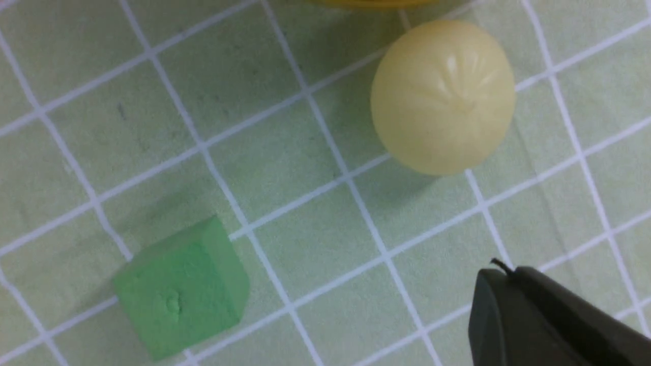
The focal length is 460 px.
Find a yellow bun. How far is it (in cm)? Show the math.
Pixel: (444, 84)
Opposite edges: (442, 20), (442, 174)
Apparent size = 174 - 20 = 154 px
Real size ~ 5.4 cm
Distance from the camera = focal length * real size / apparent size = 460 * 5.4 / 154 = 16.1 cm
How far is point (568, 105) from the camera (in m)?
0.194
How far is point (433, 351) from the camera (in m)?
0.208
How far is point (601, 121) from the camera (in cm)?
19.6
